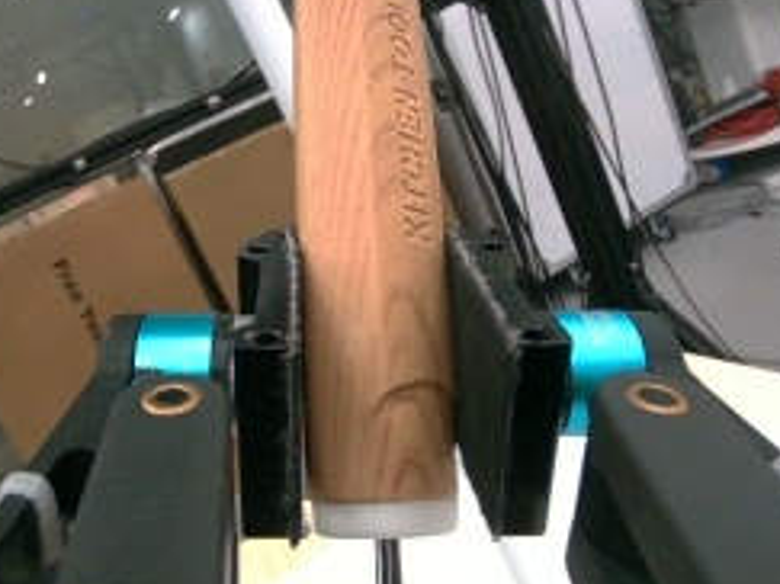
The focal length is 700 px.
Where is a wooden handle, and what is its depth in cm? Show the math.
Pixel: (370, 223)
Edges: (300, 210), (441, 204)
Apparent size = √((441 − 300)² + (210 − 204)²) = 141 px
Real size ≈ 2.0 cm
Distance from the camera = focal length × real size / apparent size = 700 × 2.0 / 141 = 9.9 cm
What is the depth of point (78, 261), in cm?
185.8
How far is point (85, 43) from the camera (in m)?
2.597
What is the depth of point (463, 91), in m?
1.667
